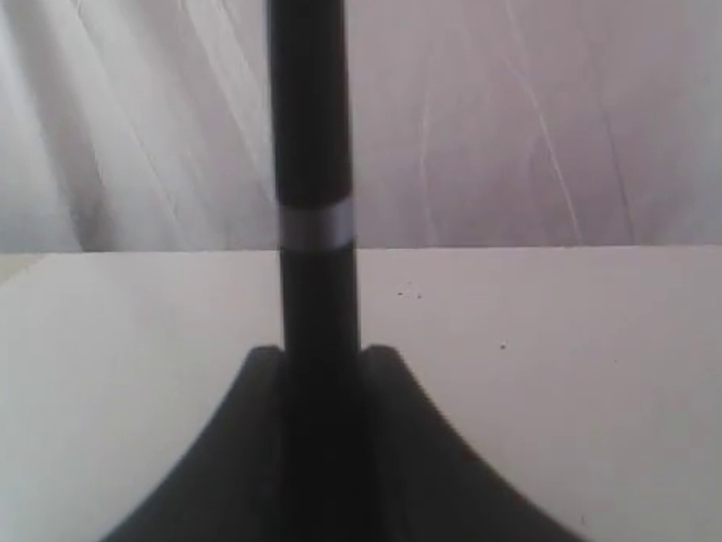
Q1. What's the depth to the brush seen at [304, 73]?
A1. 8.9 cm

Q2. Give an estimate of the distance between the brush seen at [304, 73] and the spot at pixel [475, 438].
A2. 42.4 cm

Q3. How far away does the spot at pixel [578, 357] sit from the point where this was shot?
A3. 53.3 cm

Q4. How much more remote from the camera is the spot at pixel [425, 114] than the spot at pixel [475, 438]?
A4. 29.0 cm

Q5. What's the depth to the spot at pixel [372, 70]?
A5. 78.2 cm

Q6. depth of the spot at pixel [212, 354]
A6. 68.2 cm

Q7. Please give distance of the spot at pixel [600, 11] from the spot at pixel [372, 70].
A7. 23.4 cm

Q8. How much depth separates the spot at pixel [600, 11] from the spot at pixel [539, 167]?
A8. 10.8 cm

